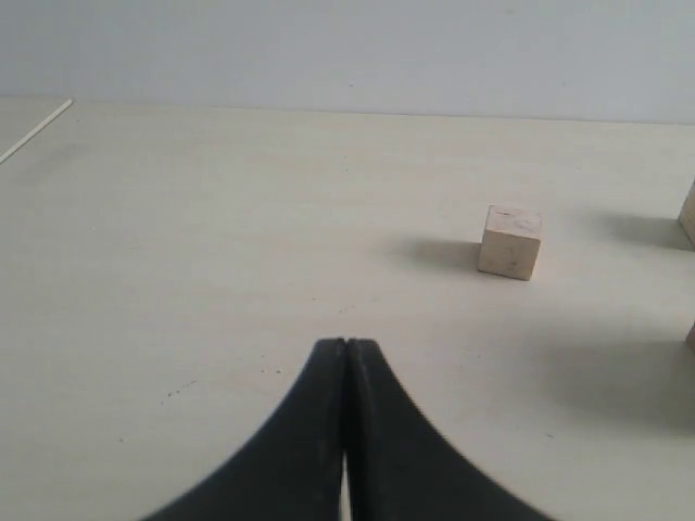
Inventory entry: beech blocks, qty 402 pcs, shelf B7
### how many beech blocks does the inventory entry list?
The entry lists 402 pcs of beech blocks.

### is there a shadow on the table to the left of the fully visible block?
Yes, there's a soft shadow on the table just left of it.

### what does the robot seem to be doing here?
It looks like a tabletop block-handling job, probably picking or moving blocks, though nothing is being gripped yet.

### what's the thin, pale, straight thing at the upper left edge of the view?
It looks like a thin pale stick or strip, partly out of frame.

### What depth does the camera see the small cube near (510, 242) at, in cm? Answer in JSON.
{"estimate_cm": 39.5}

